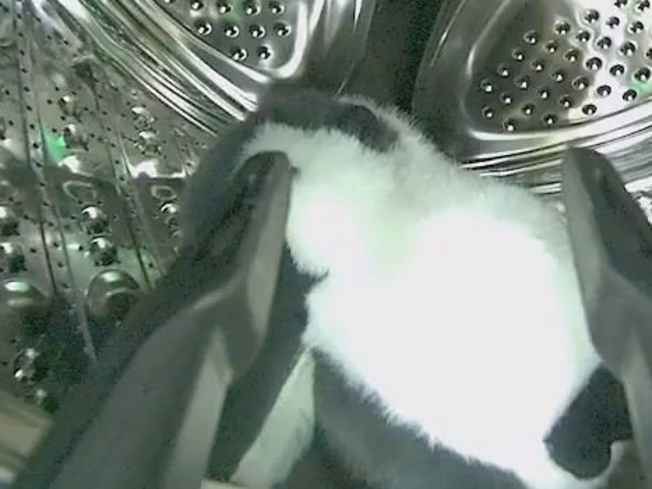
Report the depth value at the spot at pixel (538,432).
230 mm
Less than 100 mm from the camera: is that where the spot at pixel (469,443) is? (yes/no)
no
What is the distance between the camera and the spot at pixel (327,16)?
399 mm
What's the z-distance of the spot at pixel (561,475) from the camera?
225 mm
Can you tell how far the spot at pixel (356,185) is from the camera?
258 mm
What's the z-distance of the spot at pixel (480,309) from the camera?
239 mm
